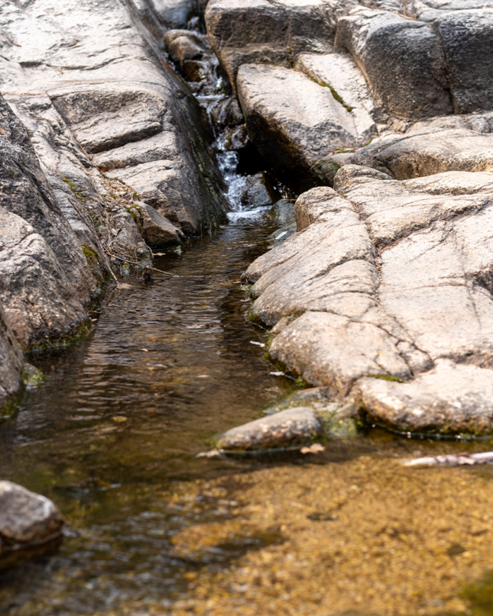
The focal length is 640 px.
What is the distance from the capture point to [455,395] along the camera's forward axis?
16.4 feet

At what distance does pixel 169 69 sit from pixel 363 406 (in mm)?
15009

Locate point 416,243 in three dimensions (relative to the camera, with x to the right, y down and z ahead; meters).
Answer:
(2.00, -0.75, 7.54)

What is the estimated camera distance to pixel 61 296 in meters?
7.40

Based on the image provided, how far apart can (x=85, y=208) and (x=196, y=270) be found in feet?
6.95

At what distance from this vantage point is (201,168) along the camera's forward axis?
15.2 metres

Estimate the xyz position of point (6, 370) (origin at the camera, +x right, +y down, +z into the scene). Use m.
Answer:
(-2.11, 0.55, 5.61)

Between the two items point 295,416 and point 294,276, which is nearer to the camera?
point 295,416

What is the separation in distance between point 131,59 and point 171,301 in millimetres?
8887

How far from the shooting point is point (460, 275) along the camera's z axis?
667 centimetres

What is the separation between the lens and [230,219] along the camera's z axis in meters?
15.5

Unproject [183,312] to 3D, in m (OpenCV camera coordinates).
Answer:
(-0.83, 0.06, 8.44)

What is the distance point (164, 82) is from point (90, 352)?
10136mm

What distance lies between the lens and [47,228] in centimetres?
802

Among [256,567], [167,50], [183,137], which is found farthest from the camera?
[167,50]

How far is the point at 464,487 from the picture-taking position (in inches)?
161

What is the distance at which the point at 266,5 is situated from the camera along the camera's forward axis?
56.0ft

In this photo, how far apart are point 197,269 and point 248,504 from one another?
283 inches

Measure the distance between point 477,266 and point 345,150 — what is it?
8.17 m

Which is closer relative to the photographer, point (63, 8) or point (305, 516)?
point (305, 516)

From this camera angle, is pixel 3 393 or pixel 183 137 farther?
pixel 183 137

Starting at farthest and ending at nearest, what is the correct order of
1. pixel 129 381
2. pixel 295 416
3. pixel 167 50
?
pixel 167 50, pixel 129 381, pixel 295 416

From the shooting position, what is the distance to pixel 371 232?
7.99 meters
